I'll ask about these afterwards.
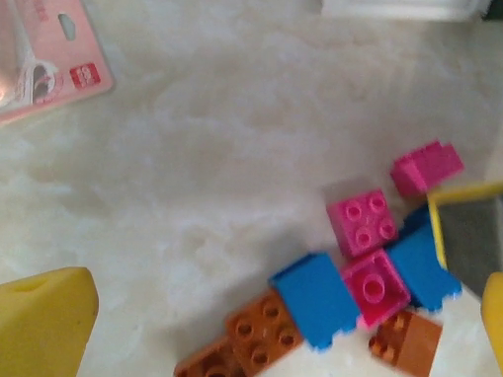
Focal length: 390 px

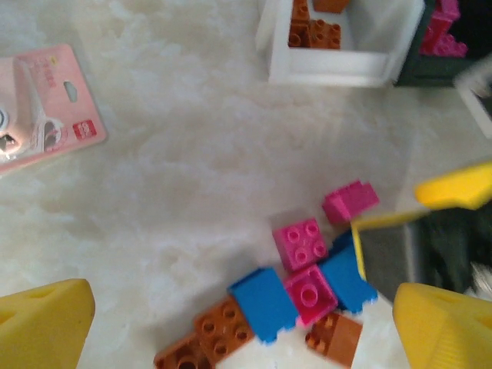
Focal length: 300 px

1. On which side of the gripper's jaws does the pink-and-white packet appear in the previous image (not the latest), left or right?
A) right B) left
B)
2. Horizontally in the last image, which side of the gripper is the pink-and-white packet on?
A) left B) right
A)
